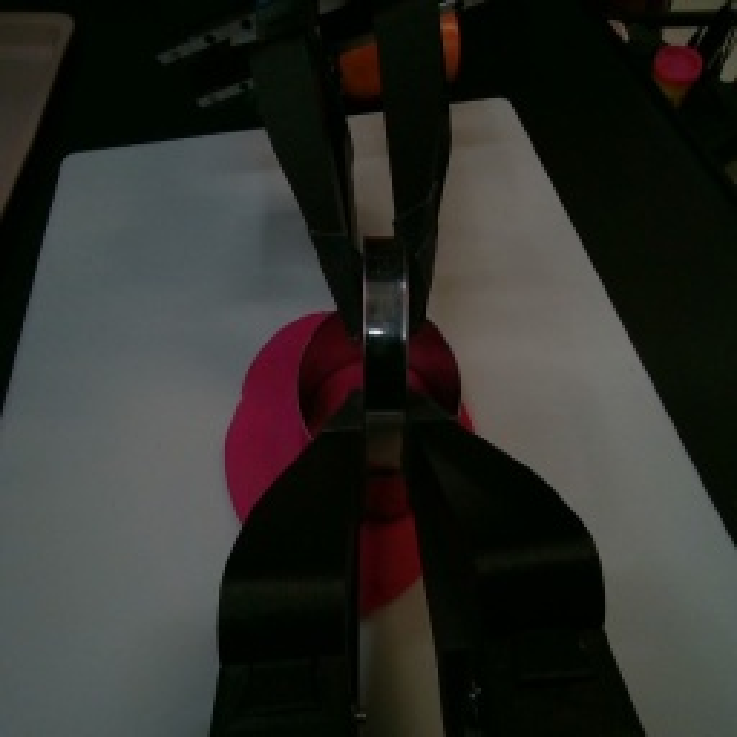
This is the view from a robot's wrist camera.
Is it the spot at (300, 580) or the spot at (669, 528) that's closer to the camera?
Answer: The spot at (300, 580).
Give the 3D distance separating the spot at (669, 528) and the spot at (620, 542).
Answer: About 1.7 cm.
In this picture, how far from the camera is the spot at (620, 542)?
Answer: About 13.6 cm.
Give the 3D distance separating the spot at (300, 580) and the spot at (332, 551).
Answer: About 0.8 cm.
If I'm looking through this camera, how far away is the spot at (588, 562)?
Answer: About 7.3 cm.
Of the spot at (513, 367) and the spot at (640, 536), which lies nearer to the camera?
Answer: The spot at (640, 536).
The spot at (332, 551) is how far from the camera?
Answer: About 7.8 cm.
